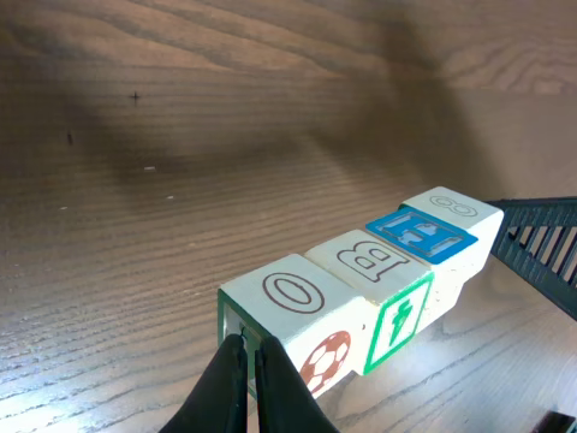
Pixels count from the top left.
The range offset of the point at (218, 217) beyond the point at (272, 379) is 5.6 inches.
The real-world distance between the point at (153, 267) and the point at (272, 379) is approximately 5.2 inches.
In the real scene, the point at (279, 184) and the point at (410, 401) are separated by 8.1 inches, point to point.
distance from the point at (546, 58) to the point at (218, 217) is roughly 22.9 inches
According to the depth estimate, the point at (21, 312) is 5.8 inches from the camera.
